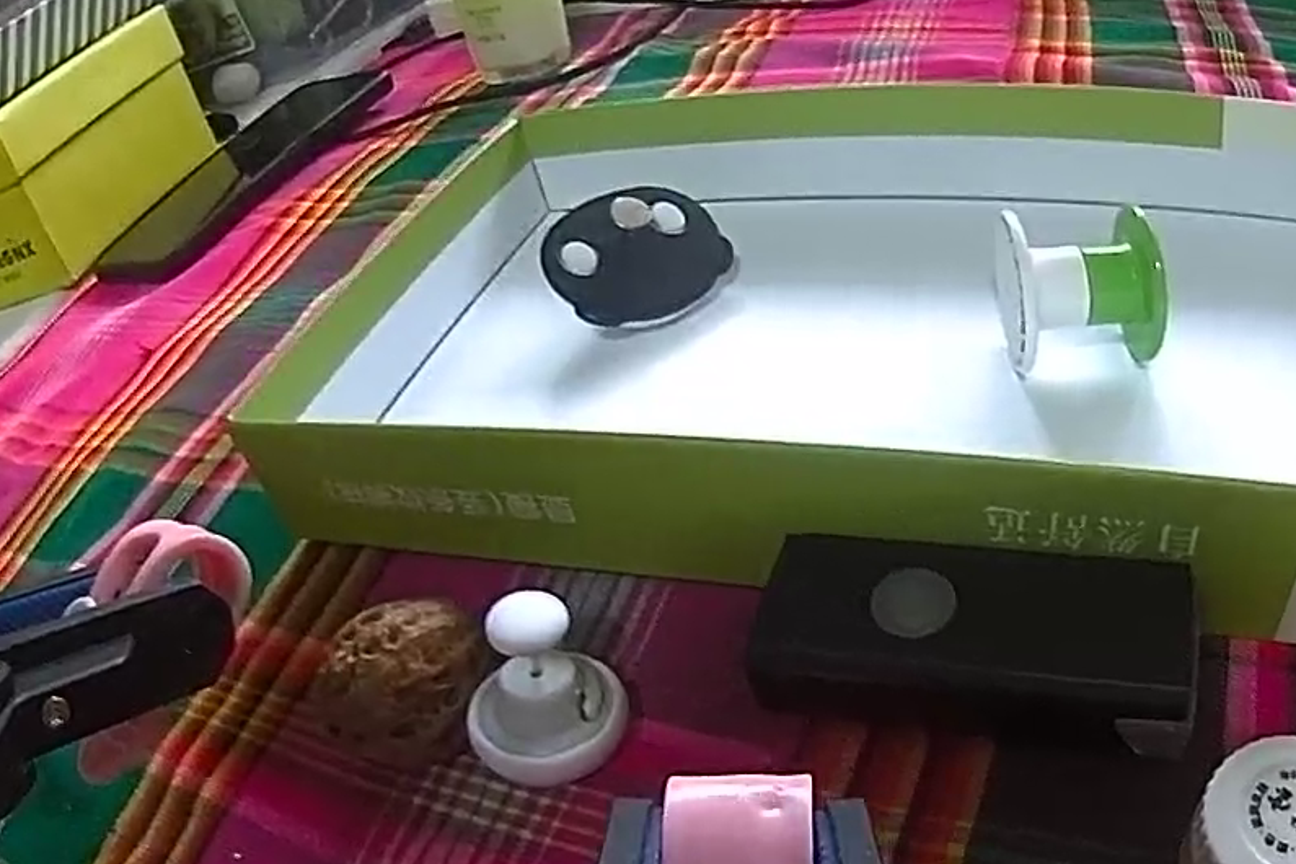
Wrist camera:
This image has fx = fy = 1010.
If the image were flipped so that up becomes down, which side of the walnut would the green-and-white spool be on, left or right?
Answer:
right
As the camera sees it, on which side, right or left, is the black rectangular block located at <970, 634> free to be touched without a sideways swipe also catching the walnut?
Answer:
right
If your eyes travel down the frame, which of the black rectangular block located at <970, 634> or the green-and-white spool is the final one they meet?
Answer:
the black rectangular block
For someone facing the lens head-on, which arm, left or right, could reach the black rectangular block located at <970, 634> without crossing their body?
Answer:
left
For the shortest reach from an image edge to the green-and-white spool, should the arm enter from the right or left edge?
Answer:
right
